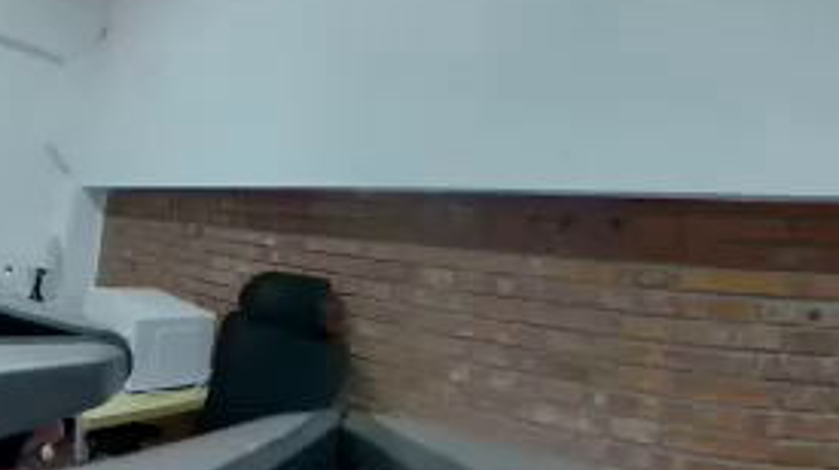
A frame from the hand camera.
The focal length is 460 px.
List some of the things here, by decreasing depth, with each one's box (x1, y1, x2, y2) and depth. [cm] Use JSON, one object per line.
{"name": "white printer", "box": [82, 287, 217, 394], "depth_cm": 128.9}
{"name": "black office chair", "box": [198, 272, 348, 433], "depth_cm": 127.3}

